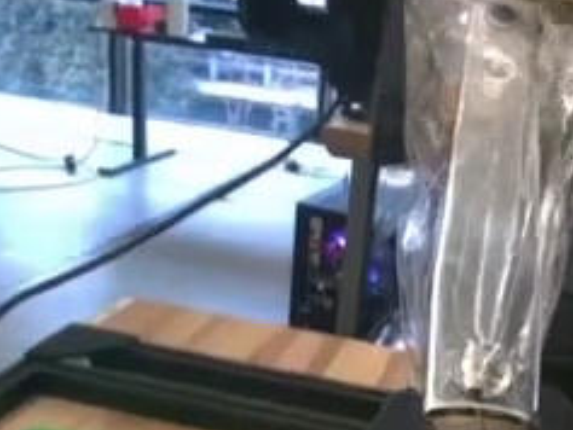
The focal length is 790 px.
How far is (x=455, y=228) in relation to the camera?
119 millimetres

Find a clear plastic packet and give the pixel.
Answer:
(484,165)

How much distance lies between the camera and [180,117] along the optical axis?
4706 mm

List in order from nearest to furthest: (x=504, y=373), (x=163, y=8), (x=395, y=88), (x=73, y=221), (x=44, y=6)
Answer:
(x=504, y=373)
(x=395, y=88)
(x=73, y=221)
(x=163, y=8)
(x=44, y=6)

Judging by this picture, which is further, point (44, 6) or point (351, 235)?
point (44, 6)

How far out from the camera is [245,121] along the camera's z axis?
179.82 inches

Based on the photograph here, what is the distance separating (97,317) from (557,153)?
65.3cm

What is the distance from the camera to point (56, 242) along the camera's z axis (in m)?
3.394

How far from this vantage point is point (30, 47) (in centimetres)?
493.9

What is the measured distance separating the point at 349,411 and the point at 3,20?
15.994 ft

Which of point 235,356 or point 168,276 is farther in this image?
point 168,276

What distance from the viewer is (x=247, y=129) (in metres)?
4.568

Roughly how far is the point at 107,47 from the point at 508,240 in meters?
4.835

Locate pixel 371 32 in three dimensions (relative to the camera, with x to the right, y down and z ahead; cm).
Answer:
(2.1, -4.3, 19.0)

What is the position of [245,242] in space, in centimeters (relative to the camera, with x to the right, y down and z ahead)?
(-16.6, 12.6, 346.0)

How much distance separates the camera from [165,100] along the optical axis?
4.713 m

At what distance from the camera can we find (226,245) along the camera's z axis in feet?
11.327

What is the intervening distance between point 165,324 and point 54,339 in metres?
0.111
